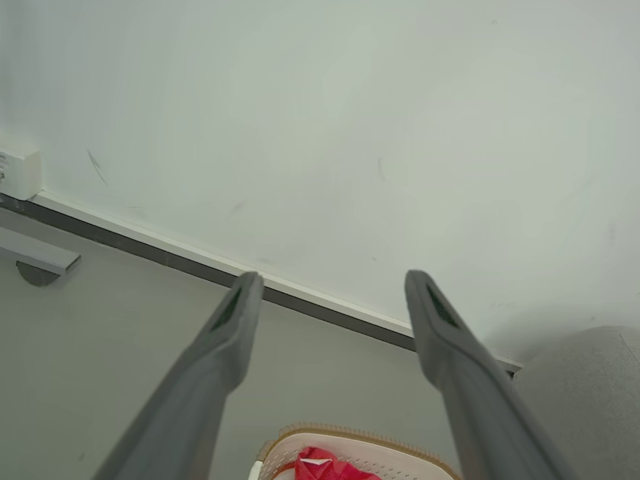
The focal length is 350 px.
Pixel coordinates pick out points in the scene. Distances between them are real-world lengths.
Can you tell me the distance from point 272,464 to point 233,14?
0.588 meters

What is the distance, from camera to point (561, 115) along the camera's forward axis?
51.3cm

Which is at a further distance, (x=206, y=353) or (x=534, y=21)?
(x=534, y=21)

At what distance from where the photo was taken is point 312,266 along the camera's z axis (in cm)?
71.4

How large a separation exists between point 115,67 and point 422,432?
2.693 ft

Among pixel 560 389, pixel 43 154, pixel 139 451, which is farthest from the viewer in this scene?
pixel 43 154

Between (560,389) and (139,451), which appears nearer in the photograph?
(139,451)

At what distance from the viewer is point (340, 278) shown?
72.5 centimetres

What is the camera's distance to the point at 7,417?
0.437 meters

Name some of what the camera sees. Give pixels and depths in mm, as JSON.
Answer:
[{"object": "basket", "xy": [396, 465], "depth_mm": 456}, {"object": "clothing", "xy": [332, 475], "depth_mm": 404}]

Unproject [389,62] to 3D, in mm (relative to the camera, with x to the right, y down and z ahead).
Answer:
(100, -253, 502)

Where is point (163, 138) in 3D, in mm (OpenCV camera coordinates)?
(-262, -171, 597)

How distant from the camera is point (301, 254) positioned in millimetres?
701

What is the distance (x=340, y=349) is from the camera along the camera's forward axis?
739mm

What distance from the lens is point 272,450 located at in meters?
0.387

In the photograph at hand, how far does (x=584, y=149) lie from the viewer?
0.535 m

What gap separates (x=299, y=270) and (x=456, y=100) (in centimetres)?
41.8

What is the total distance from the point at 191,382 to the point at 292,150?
1.797ft
